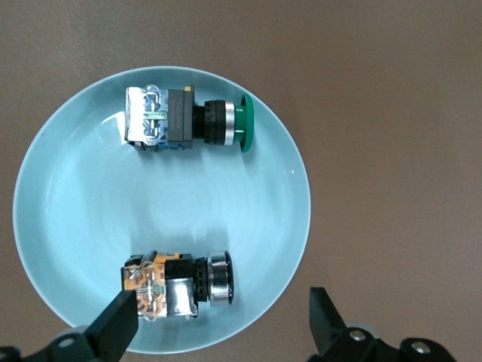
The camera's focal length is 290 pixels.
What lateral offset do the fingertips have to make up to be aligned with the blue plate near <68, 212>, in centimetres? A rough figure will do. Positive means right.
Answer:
-10
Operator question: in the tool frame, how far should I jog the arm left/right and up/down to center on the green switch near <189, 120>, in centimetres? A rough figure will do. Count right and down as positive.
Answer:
-2, -10
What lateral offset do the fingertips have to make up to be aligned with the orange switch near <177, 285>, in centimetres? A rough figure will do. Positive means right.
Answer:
-3
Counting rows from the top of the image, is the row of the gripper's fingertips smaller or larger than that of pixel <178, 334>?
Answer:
smaller
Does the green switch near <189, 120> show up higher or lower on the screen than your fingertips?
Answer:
higher
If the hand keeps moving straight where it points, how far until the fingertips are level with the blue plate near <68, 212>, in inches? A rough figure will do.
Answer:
1
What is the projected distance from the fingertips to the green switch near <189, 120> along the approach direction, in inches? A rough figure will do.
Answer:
1
